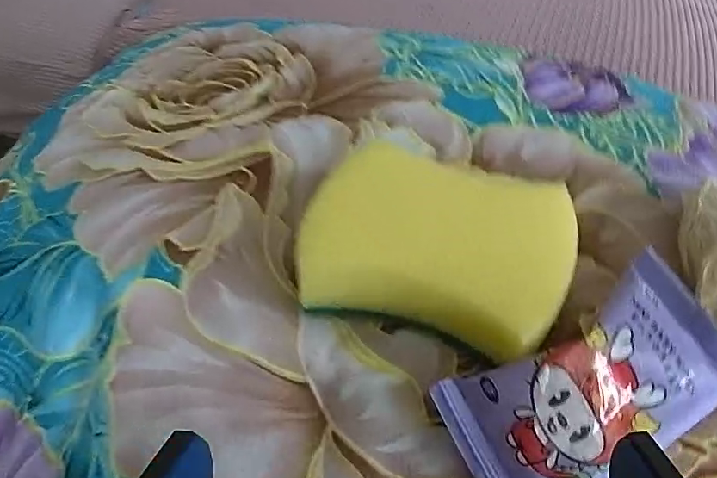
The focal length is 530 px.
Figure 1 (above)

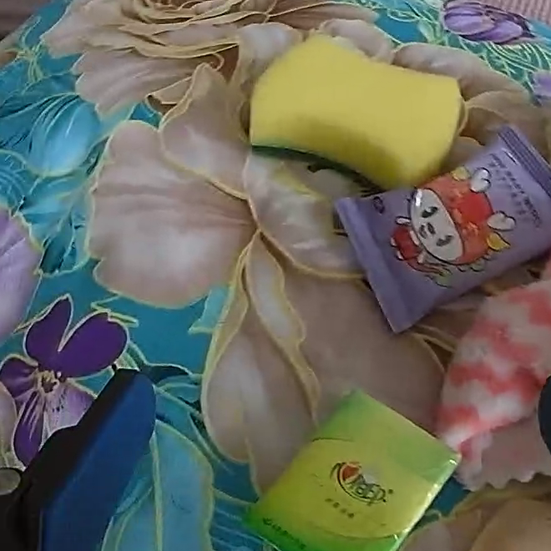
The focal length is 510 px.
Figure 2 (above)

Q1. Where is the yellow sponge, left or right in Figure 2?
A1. Right

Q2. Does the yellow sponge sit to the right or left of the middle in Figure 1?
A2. Right

